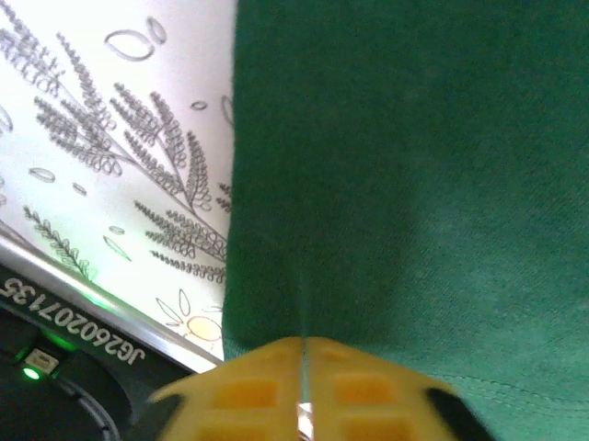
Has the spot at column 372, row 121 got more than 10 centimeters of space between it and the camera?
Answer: No.
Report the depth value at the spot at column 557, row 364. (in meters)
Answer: 0.085 meters.
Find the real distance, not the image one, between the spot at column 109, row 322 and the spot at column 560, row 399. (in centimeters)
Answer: 12.8 centimeters.
